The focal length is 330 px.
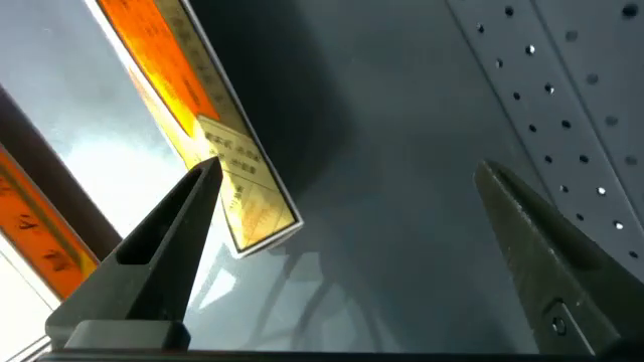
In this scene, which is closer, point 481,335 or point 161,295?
point 161,295

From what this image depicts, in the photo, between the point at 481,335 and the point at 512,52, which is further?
the point at 481,335

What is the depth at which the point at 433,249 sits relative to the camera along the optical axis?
8.81 inches

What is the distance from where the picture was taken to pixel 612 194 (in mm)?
202

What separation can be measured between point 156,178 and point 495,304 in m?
0.244

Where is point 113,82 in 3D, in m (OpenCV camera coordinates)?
(-0.112, -0.052, 0.176)

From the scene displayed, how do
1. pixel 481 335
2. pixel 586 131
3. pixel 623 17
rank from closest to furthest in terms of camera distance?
pixel 623 17, pixel 586 131, pixel 481 335

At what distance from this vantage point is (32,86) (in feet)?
0.549

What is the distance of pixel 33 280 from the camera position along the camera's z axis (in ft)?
0.436

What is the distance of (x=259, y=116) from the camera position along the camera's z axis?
19.5 cm

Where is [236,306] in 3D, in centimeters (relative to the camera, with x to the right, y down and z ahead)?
(-5.2, 7.9, 20.5)

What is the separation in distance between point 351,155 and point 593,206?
165 millimetres

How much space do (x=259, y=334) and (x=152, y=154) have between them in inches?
5.05

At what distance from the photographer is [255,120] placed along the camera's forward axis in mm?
195

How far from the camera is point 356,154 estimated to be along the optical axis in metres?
0.208

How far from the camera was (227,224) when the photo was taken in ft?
0.457

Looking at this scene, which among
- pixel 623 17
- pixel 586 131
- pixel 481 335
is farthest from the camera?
pixel 481 335

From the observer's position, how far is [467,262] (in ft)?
0.752

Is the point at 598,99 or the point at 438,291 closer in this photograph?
the point at 598,99

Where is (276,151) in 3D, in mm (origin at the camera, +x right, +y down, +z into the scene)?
(-27, -17, 200)

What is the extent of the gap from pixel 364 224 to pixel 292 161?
6.3cm

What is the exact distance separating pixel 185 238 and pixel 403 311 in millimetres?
181

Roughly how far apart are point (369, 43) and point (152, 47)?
12.5cm
